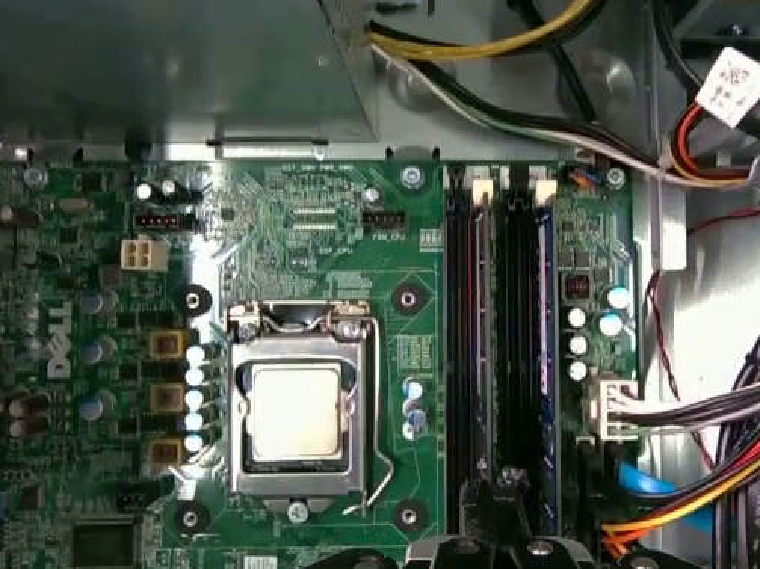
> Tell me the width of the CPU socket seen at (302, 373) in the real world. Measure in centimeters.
I'd say 4.7 cm.
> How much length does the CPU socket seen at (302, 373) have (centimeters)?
Roughly 6.6 cm.
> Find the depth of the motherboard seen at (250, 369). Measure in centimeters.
The motherboard seen at (250, 369) sits about 20.4 cm away.
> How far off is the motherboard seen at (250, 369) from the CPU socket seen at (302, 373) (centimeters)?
Approximately 1.8 cm.
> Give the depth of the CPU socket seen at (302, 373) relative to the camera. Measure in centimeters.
It's roughly 20.3 cm from the lens.
